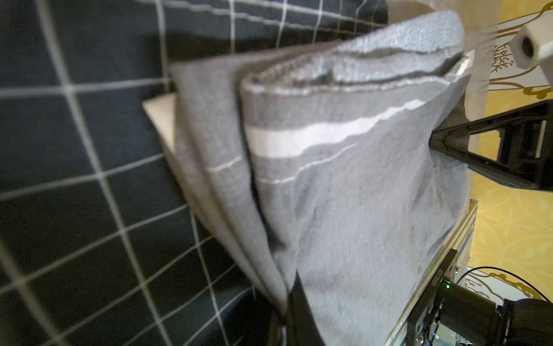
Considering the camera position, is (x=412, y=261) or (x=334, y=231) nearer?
(x=334, y=231)

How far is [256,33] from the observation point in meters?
0.062

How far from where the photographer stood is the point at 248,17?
2.36 inches

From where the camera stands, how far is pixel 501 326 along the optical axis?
0.802 ft

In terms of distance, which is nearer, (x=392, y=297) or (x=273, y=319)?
(x=273, y=319)

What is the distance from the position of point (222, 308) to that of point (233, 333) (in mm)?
15

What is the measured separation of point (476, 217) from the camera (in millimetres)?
500

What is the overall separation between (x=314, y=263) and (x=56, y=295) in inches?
3.57

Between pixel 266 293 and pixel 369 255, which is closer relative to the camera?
pixel 266 293

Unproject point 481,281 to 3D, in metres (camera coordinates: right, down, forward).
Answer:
(0.550, 0.288, 0.520)

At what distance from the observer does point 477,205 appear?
491 millimetres

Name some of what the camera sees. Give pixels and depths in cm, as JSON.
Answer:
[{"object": "cloth", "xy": [344, 195], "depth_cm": 9.9}]

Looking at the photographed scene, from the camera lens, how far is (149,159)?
0.052m

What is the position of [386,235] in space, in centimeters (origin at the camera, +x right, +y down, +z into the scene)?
(7.4, 4.3, 13.2)

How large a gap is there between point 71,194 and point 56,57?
2.7cm

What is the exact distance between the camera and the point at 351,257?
0.112 m

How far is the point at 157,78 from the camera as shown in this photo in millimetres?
50
